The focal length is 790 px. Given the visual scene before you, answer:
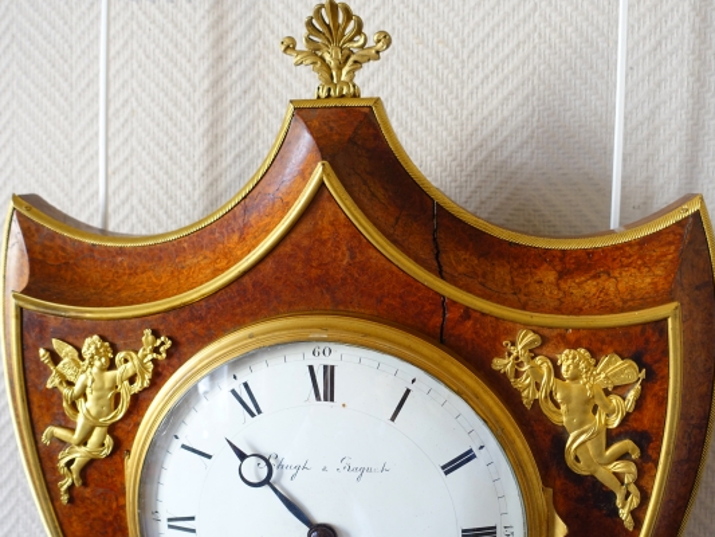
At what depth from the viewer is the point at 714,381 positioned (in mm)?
560

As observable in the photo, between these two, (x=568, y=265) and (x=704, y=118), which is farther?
(x=704, y=118)

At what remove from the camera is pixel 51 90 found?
739 millimetres

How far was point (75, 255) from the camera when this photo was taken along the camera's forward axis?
23.7 inches

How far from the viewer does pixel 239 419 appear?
55 cm

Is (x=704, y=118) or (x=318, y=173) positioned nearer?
(x=318, y=173)

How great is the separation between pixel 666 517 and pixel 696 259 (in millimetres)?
183

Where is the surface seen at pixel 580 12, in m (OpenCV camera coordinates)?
(0.19, -0.22, 0.67)

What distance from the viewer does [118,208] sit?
0.74 meters

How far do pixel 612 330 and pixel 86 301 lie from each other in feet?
1.24

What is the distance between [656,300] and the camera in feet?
1.76

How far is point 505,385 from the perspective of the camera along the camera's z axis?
0.54 m

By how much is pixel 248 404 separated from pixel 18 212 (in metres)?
0.24

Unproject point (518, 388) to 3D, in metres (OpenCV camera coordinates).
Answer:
(0.11, 0.08, 0.54)

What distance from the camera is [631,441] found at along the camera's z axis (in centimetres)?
54

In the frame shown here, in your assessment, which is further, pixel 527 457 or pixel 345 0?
pixel 345 0

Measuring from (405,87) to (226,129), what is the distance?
6.5 inches

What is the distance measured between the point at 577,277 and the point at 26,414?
419mm

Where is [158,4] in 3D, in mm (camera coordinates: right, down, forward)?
(-180, -239, 722)

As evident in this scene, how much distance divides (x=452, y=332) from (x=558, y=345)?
0.07 m

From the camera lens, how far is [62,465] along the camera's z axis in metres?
0.59
